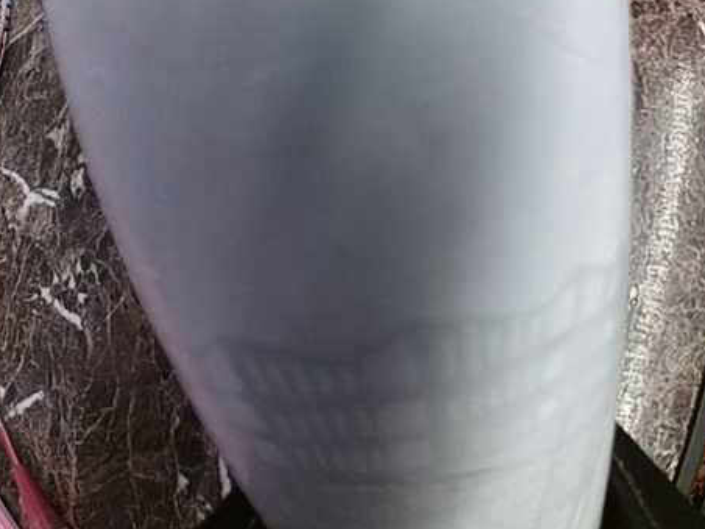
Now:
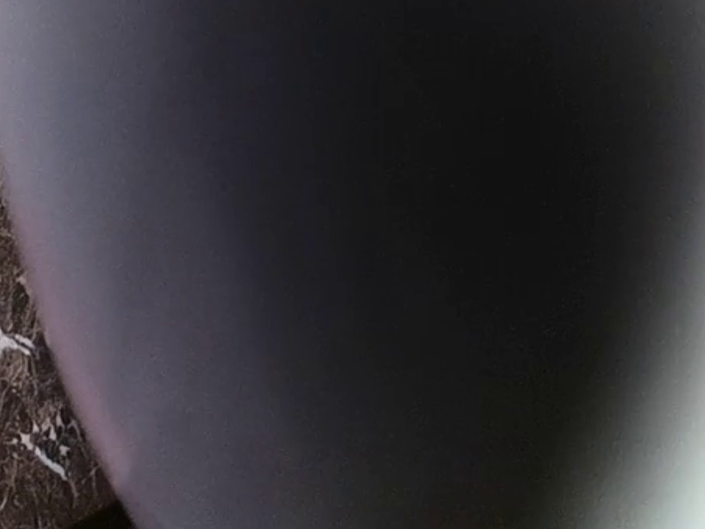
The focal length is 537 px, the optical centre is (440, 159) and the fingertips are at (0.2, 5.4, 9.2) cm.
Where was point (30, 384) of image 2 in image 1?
[53, 235]
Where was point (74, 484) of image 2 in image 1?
[89, 333]
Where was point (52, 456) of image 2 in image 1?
[69, 306]
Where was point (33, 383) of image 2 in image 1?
[56, 233]
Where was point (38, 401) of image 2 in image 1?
[60, 251]
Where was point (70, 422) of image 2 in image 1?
[90, 267]
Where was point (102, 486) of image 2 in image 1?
[116, 331]
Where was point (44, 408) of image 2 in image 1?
[65, 257]
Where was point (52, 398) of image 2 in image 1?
[73, 246]
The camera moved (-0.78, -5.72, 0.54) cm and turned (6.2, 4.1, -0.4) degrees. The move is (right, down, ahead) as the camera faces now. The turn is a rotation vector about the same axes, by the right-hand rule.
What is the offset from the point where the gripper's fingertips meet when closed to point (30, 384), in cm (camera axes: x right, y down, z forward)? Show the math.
Same point in image 1: (53, 235)
Lens distortion: too large to triangulate
Depth ≈ 21.6 cm
Right of the camera ≈ -22.5 cm
Down from the camera ≈ 12.3 cm
From the fingertips = (right, down, depth) - fingertips = (-22.5, 12.3, 21.6) - (0.2, 5.4, 9.2) = (-22.7, 6.9, 12.4) cm
If I closed now, would that point be between the fingertips? no
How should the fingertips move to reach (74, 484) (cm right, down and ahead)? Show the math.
Same point in image 1: (89, 333)
Lens distortion: too large to triangulate
Depth ≈ 19.9 cm
Right of the camera ≈ -19.2 cm
Down from the camera ≈ 17.0 cm
From the fingertips = (right, down, depth) - fingertips = (-19.2, 17.0, 19.9) - (0.2, 5.4, 9.2) = (-19.4, 11.6, 10.7) cm
If I closed now, would that point be between the fingertips? no
